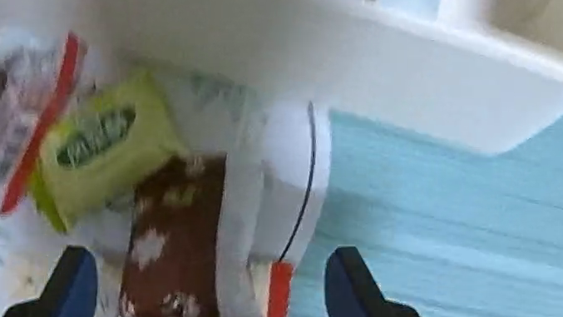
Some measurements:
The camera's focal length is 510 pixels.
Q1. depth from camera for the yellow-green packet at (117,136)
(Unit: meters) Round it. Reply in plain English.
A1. That's 0.20 metres.

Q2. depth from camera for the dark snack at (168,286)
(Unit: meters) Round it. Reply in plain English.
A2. That's 0.16 metres.

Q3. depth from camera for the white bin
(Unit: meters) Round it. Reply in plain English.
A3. That's 0.19 metres.

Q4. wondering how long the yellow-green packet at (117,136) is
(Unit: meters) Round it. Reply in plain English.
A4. 0.07 metres end to end.

